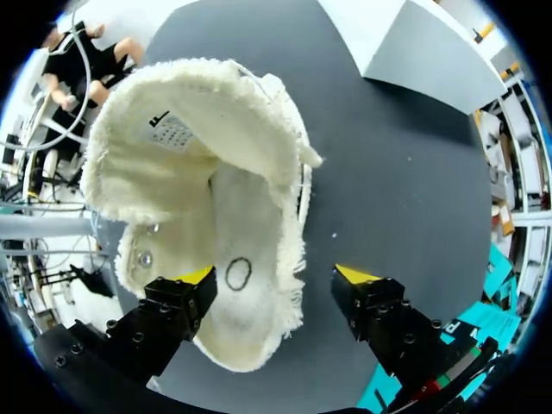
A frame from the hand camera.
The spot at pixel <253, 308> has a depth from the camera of 6 in.
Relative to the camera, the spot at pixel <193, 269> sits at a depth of 5 in.
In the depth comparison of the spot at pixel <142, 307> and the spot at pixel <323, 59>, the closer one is the spot at pixel <142, 307>.
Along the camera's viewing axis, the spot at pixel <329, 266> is 6 in out.
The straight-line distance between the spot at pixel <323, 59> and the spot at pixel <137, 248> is 11 in.
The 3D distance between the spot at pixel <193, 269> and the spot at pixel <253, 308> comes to 3 in.
